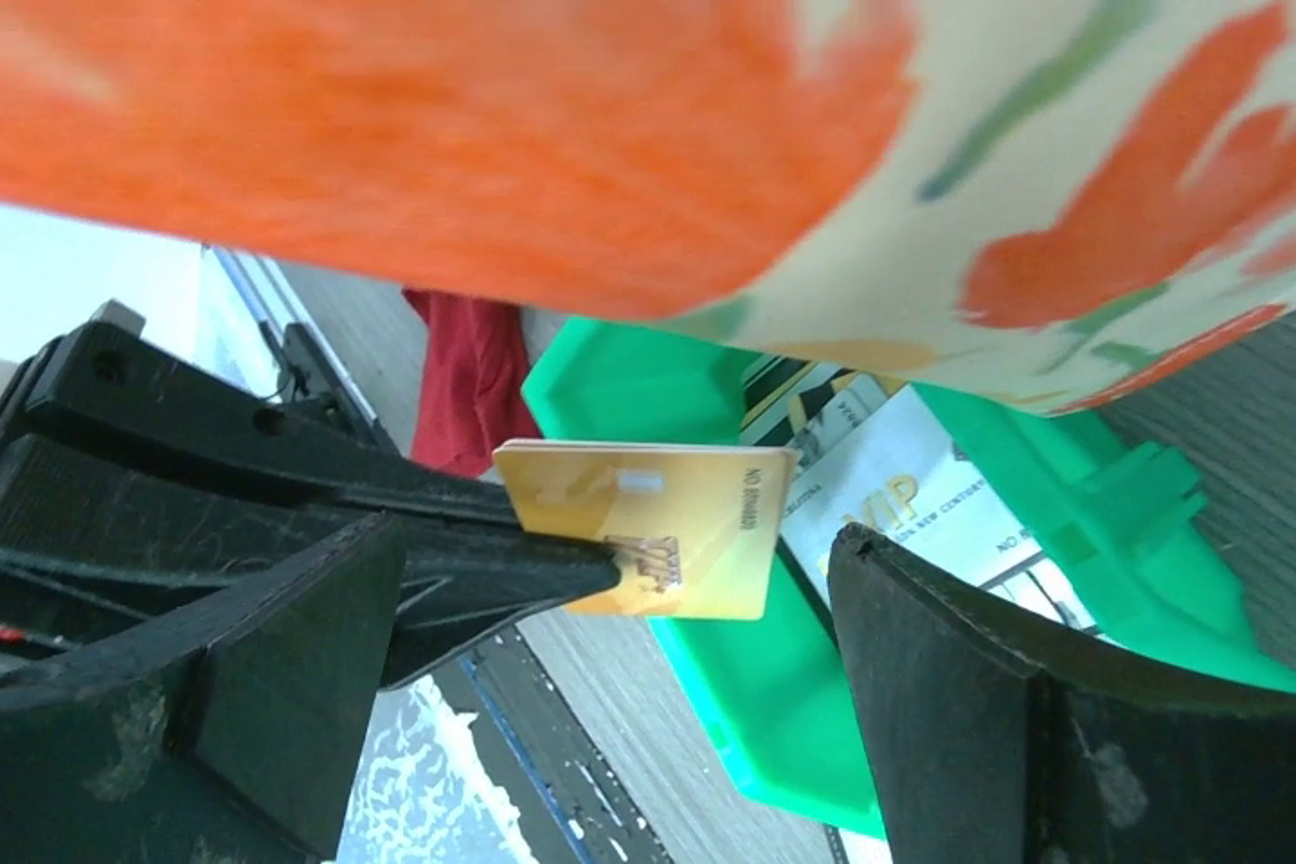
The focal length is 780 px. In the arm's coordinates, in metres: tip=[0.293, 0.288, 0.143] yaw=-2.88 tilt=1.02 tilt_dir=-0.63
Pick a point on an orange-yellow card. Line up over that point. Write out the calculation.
Orange-yellow card: pixel (683, 504)
Going straight down, the gripper lands at: (690, 516)
Gap right in the picture: about 0.001 m
Gap up in the picture: about 0.003 m
Picture right, in the arm's axes = (cos(yaw), sin(yaw)) = (cos(-2.88), sin(-2.88)) = (-0.966, -0.259)
Picture up, in the arm's axes = (-sin(yaw), cos(yaw)) = (0.259, -0.966)
Move = gap right * picture right + gap up * picture up = 0.001 * (-0.966, -0.259) + 0.003 * (0.259, -0.966) = (0.000, -0.003) m
Target = tip + move = (0.293, 0.288) + (0.000, -0.003) = (0.293, 0.285) m
Distance to move = sqrt(0.000^2 + (-0.003)^2) = 0.003 m
Lined up before moving (within 0.02 m)? 0.003 < 0.02, so yes
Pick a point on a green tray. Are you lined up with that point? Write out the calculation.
Green tray: pixel (634, 386)
Going straight down, the gripper lands at: (690, 516)
Gap right in the picture: about -0.066 m
Gap up in the picture: about 0.022 m
Picture right, in the arm's axes = (cos(yaw), sin(yaw)) = (cos(-2.88), sin(-2.88)) = (-0.966, -0.259)
Picture up, in the arm's axes = (-sin(yaw), cos(yaw)) = (0.259, -0.966)
Move = gap right * picture right + gap up * picture up = -0.066 * (-0.966, -0.259) + 0.022 * (0.259, -0.966) = (0.069, -0.004) m
Target = tip + move = (0.293, 0.288) + (0.069, -0.004) = (0.362, 0.284) m
Distance to move = sqrt(0.069^2 + (-0.004)^2) = 0.069 m
Lined up (within 0.02 m)? 0.069 >= 0.02, so no
